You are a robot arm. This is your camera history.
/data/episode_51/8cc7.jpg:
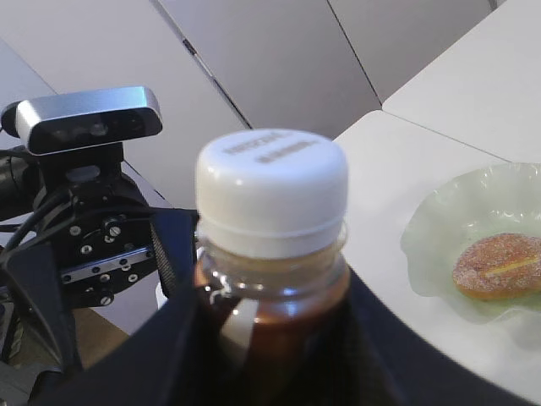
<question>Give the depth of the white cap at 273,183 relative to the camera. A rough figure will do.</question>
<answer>about 75 mm</answer>
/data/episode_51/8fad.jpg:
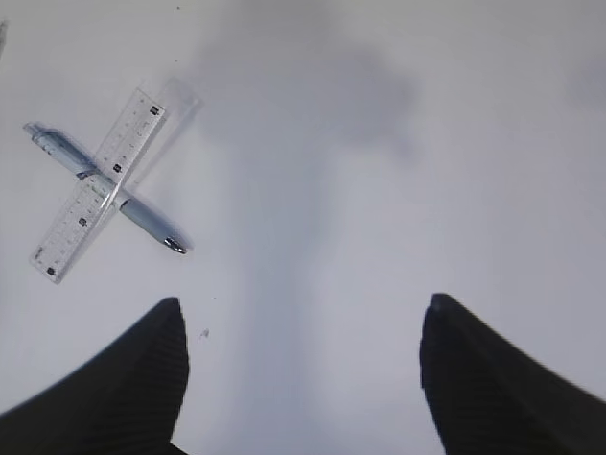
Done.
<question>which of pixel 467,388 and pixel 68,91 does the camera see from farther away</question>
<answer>pixel 68,91</answer>
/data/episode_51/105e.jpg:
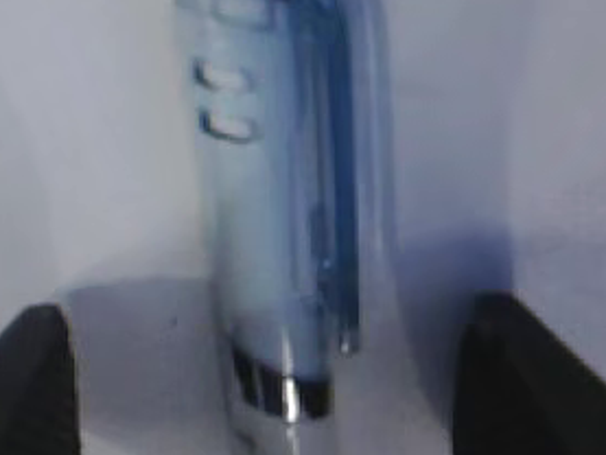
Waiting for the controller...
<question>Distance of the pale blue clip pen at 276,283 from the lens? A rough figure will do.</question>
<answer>about 108 mm</answer>
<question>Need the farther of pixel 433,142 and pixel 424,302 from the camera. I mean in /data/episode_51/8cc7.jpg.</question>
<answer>pixel 433,142</answer>
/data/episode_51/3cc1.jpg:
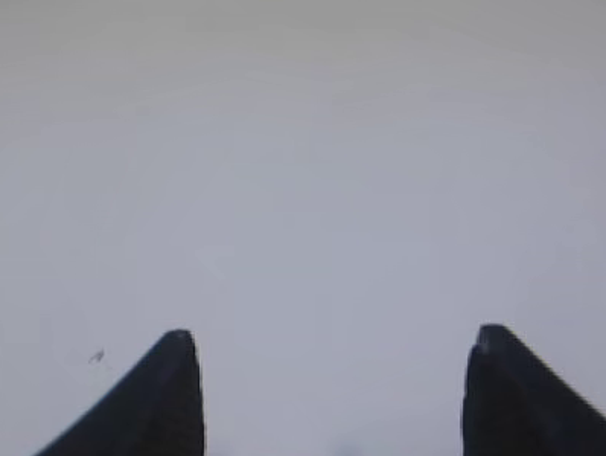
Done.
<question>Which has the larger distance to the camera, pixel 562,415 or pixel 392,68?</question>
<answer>pixel 392,68</answer>
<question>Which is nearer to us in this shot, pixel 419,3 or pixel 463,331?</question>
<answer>pixel 463,331</answer>
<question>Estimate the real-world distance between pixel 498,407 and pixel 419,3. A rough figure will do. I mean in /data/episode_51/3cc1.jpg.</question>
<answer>about 445 mm</answer>
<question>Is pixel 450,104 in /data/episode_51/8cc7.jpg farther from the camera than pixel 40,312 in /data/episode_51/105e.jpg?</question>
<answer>yes</answer>
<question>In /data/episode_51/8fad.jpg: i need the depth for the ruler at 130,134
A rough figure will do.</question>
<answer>about 322 mm</answer>
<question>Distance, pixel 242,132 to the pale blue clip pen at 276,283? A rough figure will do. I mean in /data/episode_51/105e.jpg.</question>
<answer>about 17 mm</answer>
